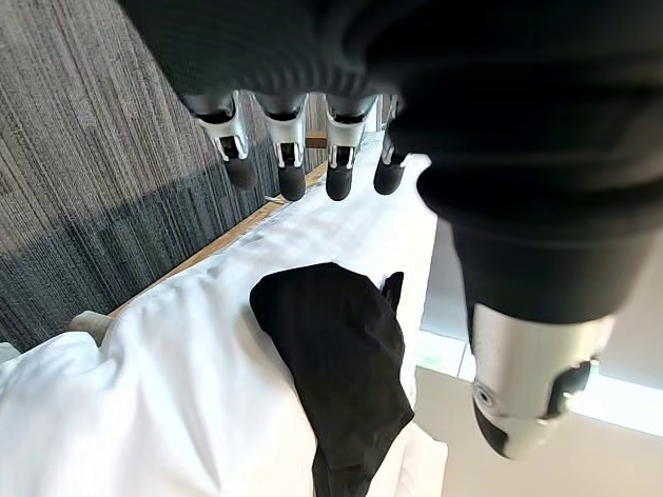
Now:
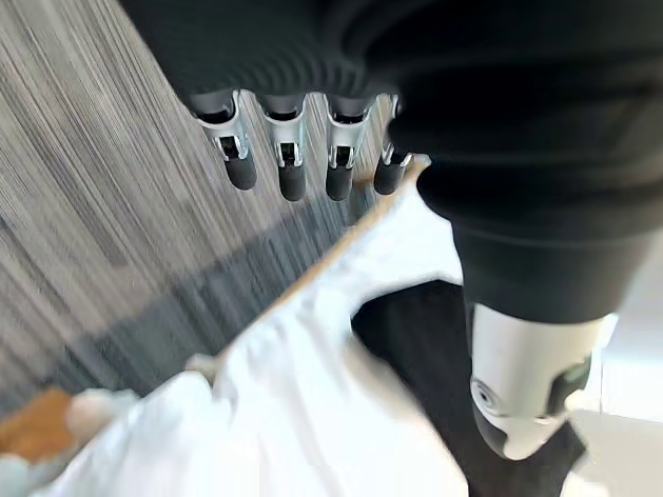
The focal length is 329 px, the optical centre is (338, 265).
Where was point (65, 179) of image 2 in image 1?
out of view
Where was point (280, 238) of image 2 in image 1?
[202, 190]
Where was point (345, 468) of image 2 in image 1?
[218, 427]
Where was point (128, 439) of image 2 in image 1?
[2, 391]
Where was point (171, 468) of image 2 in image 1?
[47, 421]
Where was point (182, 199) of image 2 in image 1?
[88, 126]
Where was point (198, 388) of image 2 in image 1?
[84, 345]
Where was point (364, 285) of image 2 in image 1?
[271, 259]
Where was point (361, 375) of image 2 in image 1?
[250, 347]
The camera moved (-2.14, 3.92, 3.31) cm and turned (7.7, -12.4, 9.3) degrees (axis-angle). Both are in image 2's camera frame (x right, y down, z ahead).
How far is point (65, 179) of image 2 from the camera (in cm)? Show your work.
In image 1: out of view, so can't triangulate
Estimated depth ≈ 54.4 cm
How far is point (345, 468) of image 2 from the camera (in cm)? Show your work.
In image 1: (218, 427)
Lens distortion: small
Without the rotation = (218, 427) rotated by (-7.7, 12.4, -9.3) degrees = (319, 489)
Parallax in x = 319 − 345 = -26 px
Pixels from centre = 319 − 338 = -19 px
Depth = (focal length × move right − pixels from centre × move ahead) ÷ parallax = (329 × (-2.14) − (-19) × 3.31) ÷ (-26) = (-704.06 − (-62.89)) ÷ (-26) = -641.17 ÷ (-26) = 24.7 cm
